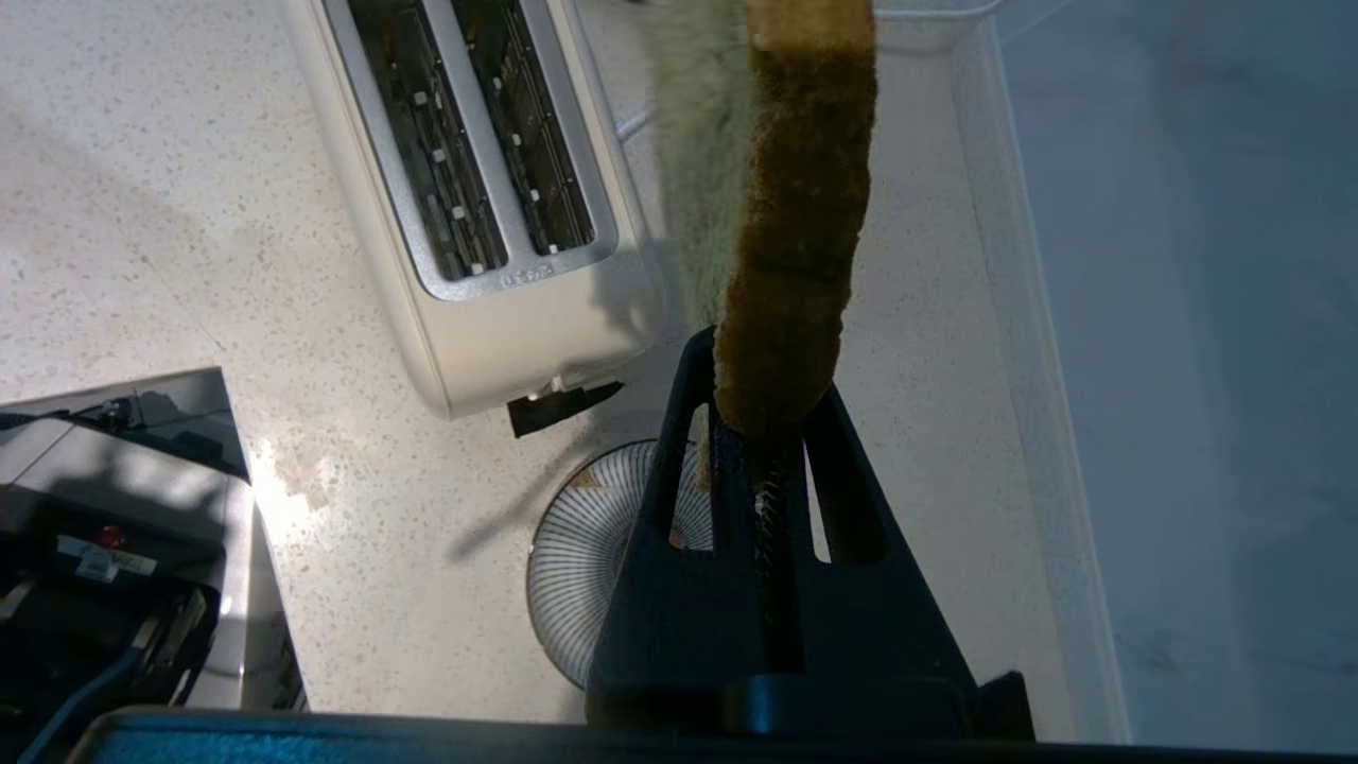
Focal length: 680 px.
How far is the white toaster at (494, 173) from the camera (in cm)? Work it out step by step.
Physical span ~ 12.4 cm
Endpoints: (354, 220), (614, 135)
Apparent span = sqrt((614 - 354)**2 + (220 - 135)**2) = 274 px
Depth = focal length * physical span / apparent span = 680 * 12.4 / 274 = 30.8 cm
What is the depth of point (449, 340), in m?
0.299
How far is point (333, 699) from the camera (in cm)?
42.5
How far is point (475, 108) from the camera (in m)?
0.309
